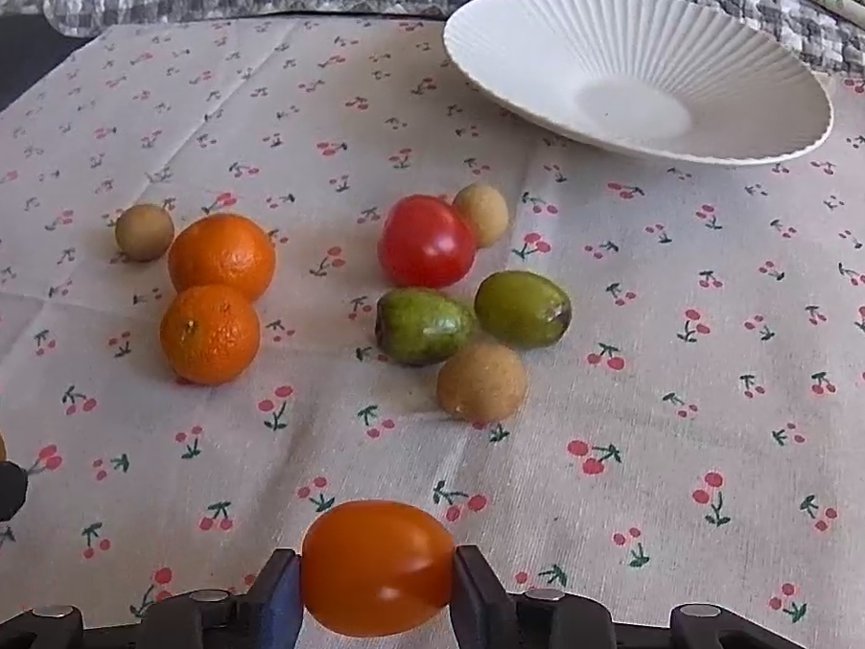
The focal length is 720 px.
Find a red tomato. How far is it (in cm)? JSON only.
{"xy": [426, 242], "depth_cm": 27.1}
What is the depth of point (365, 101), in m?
0.391
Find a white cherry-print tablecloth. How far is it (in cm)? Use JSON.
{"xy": [807, 401], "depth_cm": 23.3}
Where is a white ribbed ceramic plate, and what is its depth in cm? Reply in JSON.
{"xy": [742, 55], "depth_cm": 35.8}
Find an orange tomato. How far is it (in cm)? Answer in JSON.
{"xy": [377, 582], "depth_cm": 13.3}
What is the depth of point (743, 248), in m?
0.293
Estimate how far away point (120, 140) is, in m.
0.395
